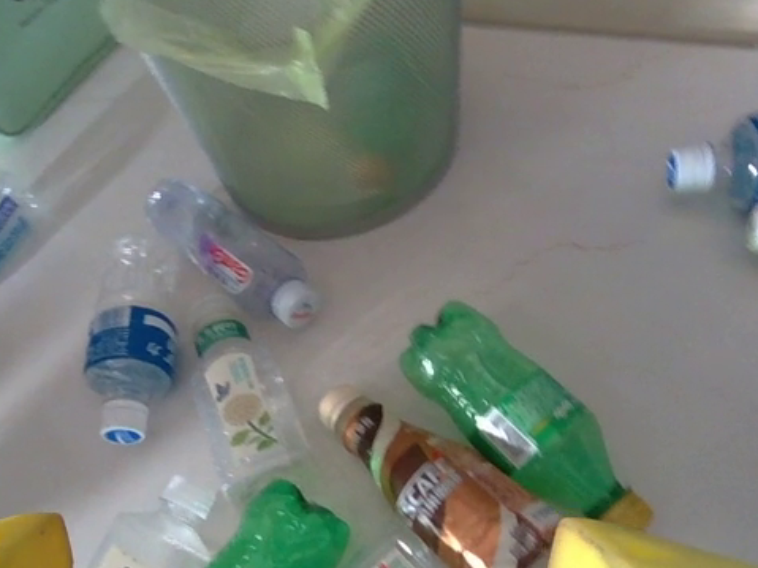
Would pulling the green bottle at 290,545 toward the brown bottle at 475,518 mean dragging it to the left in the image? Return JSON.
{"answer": "no"}

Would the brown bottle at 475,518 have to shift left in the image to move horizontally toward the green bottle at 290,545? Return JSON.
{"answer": "yes"}

